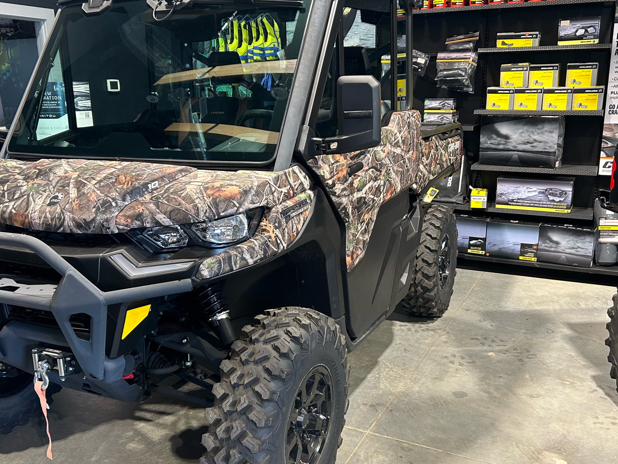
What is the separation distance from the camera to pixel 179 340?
232 centimetres

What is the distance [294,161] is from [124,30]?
3.46 ft

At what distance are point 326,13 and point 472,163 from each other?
12.5ft

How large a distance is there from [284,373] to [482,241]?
3898mm

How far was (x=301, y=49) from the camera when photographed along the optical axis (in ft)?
7.71

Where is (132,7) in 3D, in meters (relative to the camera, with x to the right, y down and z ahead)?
(-0.77, -0.98, 2.65)

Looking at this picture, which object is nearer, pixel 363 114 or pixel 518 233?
pixel 363 114

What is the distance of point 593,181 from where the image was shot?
546cm

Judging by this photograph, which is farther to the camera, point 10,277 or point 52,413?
point 52,413

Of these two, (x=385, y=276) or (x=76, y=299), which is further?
(x=385, y=276)

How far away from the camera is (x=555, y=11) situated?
5342 millimetres

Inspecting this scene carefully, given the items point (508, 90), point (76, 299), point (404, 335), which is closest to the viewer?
point (76, 299)

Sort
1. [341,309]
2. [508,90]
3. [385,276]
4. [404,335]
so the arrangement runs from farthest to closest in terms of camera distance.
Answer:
[508,90] > [404,335] > [385,276] > [341,309]

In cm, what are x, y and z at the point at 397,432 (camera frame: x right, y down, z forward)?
(44, 99, 293)

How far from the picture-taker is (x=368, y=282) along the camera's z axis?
2.94 meters

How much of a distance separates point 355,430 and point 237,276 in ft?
3.55

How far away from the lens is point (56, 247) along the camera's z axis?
197 centimetres

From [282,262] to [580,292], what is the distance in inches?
137

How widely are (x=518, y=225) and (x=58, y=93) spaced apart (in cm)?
402

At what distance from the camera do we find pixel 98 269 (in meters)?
1.87

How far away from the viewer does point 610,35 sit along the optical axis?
5.09 m

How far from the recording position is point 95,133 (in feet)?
8.38

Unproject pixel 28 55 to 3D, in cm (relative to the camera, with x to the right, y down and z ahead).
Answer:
(-260, -163, 565)
